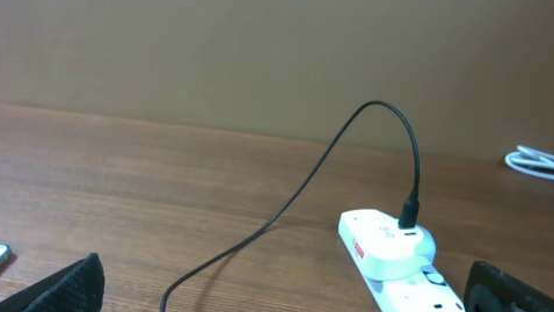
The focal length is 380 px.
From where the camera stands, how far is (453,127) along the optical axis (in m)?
0.596

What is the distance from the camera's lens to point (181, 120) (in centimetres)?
66.1

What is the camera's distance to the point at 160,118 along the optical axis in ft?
2.184

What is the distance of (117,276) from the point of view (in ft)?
1.129

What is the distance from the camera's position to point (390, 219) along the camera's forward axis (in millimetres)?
351

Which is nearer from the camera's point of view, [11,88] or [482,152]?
[482,152]

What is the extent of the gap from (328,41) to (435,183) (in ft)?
0.860

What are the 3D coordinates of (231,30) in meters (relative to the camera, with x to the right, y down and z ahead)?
(-0.071, -0.195, 0.579)

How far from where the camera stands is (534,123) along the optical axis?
57.4 cm

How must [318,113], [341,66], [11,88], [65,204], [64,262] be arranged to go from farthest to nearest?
[11,88], [318,113], [341,66], [65,204], [64,262]

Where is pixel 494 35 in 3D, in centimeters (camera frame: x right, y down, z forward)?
(31.4, -17.4, 52.6)

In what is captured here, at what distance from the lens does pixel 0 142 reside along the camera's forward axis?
555 mm

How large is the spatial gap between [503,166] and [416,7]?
0.293 m

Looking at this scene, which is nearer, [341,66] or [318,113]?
[341,66]

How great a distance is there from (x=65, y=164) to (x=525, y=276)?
0.566 m

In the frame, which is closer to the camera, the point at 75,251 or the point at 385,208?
the point at 75,251

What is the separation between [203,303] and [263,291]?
0.053 m

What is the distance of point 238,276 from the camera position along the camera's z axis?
1.160 feet

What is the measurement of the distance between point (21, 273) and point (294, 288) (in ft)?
0.800

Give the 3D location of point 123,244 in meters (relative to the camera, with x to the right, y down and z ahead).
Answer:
(-0.153, 0.088, 0.382)

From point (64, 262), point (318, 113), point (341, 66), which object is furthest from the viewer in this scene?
point (318, 113)

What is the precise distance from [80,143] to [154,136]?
0.108 metres

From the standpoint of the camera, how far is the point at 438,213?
0.467 meters
